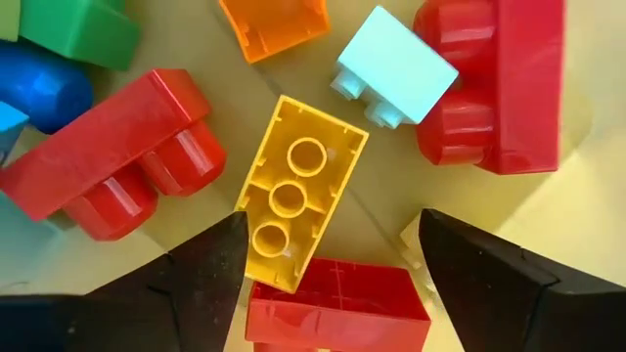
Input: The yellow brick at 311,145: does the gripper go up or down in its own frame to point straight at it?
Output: Up.
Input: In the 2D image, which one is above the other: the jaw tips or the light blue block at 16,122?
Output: The light blue block at 16,122.
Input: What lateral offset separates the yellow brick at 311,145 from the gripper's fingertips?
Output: Left 11mm.
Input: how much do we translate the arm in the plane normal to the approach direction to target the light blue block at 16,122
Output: Left 95mm, up 38mm.
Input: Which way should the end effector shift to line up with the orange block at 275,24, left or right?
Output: Left.
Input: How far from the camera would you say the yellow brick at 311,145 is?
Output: ~107mm.
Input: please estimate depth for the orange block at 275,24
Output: ~106mm.
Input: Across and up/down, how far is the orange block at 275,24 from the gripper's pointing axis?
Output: Left 23mm, up 65mm.
